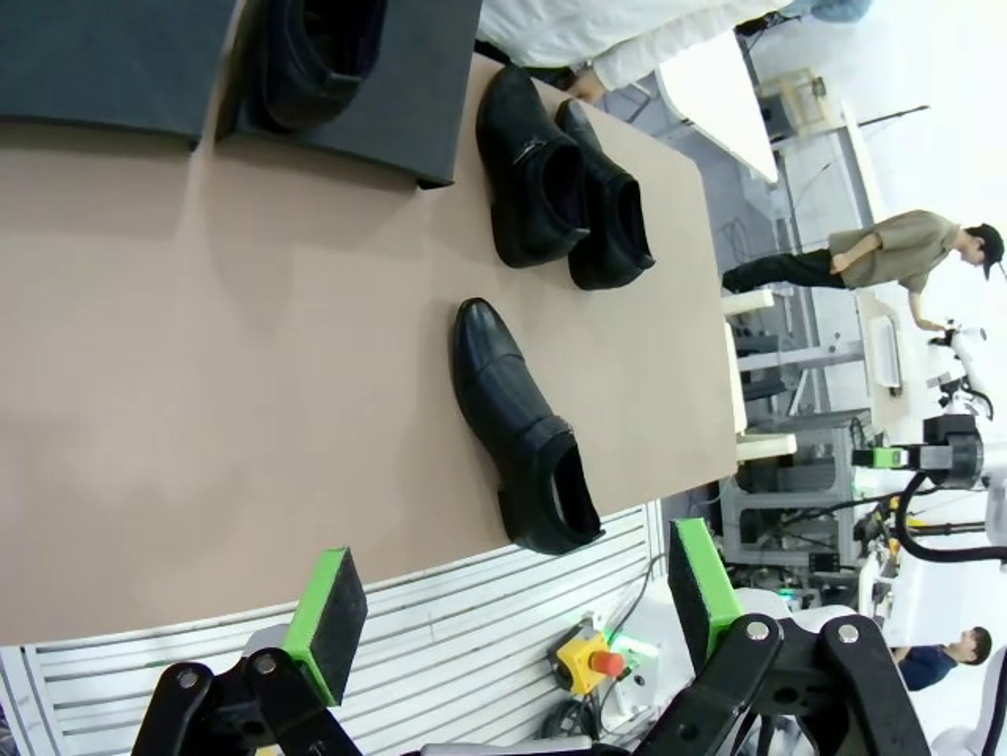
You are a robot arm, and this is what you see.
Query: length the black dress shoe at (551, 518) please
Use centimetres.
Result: 26.6cm
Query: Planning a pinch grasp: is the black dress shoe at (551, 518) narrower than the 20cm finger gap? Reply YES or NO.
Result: YES
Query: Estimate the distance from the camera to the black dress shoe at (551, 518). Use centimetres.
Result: 53.4cm
